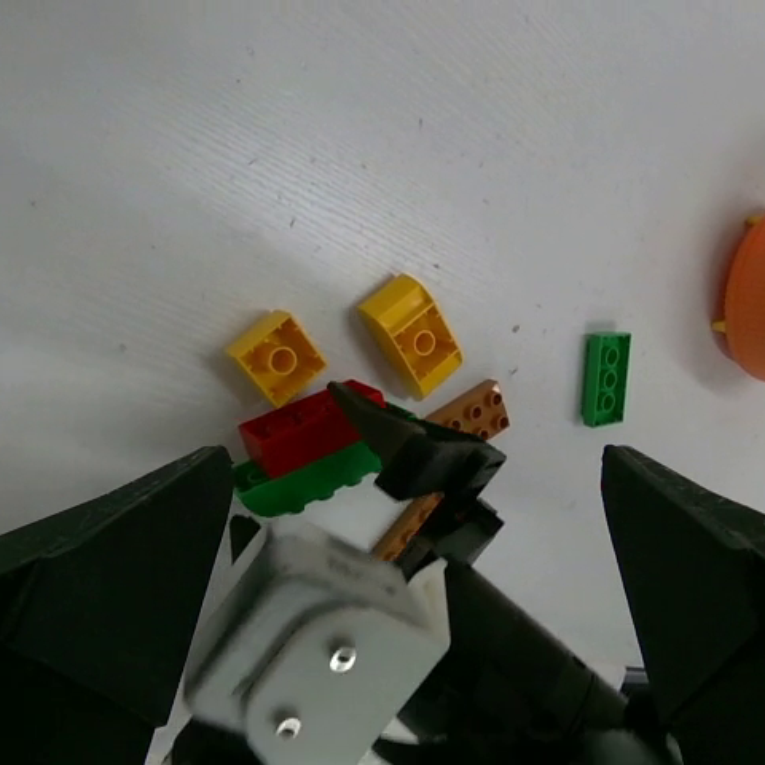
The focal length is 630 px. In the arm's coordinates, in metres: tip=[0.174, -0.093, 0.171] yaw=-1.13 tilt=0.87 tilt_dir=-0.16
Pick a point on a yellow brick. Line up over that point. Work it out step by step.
Yellow brick: at (274, 351)
Spot straight below the gripper: (220, 365)
Gap right in the image: about 0.019 m
Gap up in the image: about 0.008 m
Image right, in the arm's axes = (cos(yaw), sin(yaw)) = (cos(-1.13), sin(-1.13)) = (0.427, -0.904)
Image up, in the arm's axes = (-sin(yaw), cos(yaw)) = (0.904, 0.427)
Move = gap right * image right + gap up * image up = 0.019 * (0.427, -0.904) + 0.008 * (0.904, 0.427) = (0.015, -0.014) m
Target = tip + move = (0.174, -0.093) + (0.015, -0.014) = (0.189, -0.107) m
Length of the move = sqrt(0.015^2 + (-0.014)^2) = 0.021 m
Lined up before the move (within 0.02 m)? 0.021 >= 0.02, so no
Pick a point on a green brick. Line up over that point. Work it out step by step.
Green brick: at (608, 357)
Spot straight below the gripper: (220, 365)
Gap right in the image: about 0.260 m
Gap up in the image: about -0.020 m
Image right, in the arm's axes = (cos(yaw), sin(yaw)) = (cos(-1.13), sin(-1.13)) = (0.427, -0.904)
Image up, in the arm's axes = (-sin(yaw), cos(yaw)) = (0.904, 0.427)
Move = gap right * image right + gap up * image up = 0.260 * (0.427, -0.904) + (-0.020) * (0.904, 0.427) = (0.093, -0.244) m
Target = tip + move = (0.174, -0.093) + (0.093, -0.244) = (0.267, -0.337) m
Length of the move = sqrt(0.093^2 + (-0.244)^2) = 0.261 m
Lined up before the move (within 0.02 m)? 0.261 >= 0.02, so no
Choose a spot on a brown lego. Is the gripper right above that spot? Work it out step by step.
Brown lego: at (475, 413)
Spot straight below the gripper: (220, 365)
Gap right in the image: about 0.143 m
Gap up in the image: about -0.042 m
Image right, in the arm's axes = (cos(yaw), sin(yaw)) = (cos(-1.13), sin(-1.13)) = (0.427, -0.904)
Image up, in the arm's axes = (-sin(yaw), cos(yaw)) = (0.904, 0.427)
Move = gap right * image right + gap up * image up = 0.143 * (0.427, -0.904) + (-0.042) * (0.904, 0.427) = (0.023, -0.147) m
Target = tip + move = (0.174, -0.093) + (0.023, -0.147) = (0.197, -0.240) m
Length of the move = sqrt(0.023^2 + (-0.147)^2) = 0.149 m
Lined up (within 0.02 m)? 0.149 >= 0.02, so no
